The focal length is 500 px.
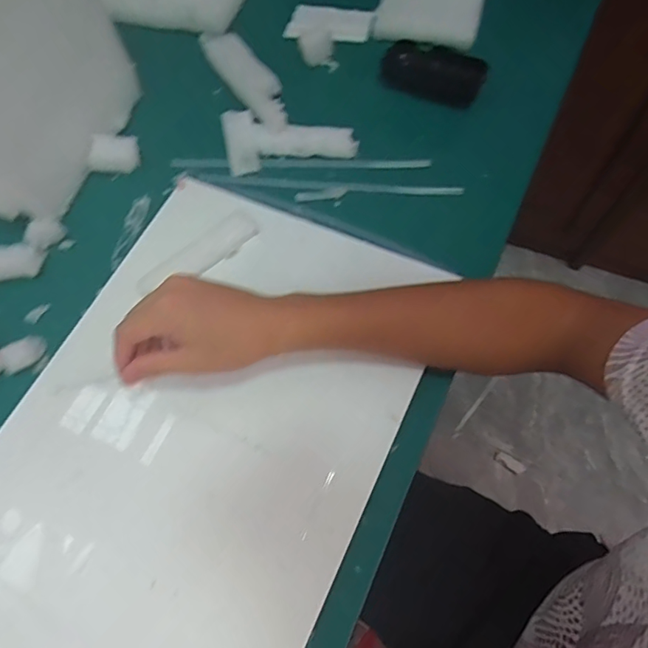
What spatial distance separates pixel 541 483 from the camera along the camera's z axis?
1.083 metres

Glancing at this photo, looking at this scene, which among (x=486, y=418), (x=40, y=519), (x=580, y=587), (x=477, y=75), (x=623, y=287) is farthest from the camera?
(x=623, y=287)

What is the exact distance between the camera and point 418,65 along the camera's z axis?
56.2cm

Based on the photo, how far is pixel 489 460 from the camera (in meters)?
1.106

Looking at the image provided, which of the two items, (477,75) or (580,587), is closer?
(580,587)

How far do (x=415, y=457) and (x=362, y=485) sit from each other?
0.157 ft

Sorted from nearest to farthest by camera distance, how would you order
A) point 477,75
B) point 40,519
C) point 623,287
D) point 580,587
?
point 580,587 < point 40,519 < point 477,75 < point 623,287

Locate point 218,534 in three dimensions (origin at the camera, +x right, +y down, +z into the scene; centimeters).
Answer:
(-7.8, 15.6, 37.2)

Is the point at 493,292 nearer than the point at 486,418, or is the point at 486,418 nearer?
the point at 493,292

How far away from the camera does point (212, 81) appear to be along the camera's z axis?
570mm

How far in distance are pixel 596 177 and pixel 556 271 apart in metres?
0.248

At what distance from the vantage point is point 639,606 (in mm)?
288

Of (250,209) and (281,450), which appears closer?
(281,450)

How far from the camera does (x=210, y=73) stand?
575 mm

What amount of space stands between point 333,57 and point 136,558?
0.547 meters

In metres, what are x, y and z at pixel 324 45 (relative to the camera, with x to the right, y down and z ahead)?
(0.000, -0.317, 0.573)

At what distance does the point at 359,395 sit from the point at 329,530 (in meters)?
0.104

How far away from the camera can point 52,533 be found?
38.3cm

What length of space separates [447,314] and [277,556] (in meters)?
0.220

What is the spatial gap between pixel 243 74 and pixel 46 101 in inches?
7.97

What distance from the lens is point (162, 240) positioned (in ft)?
1.613

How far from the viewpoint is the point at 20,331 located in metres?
0.467

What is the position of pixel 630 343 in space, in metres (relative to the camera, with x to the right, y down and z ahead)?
(0.192, 0.012, 0.316)
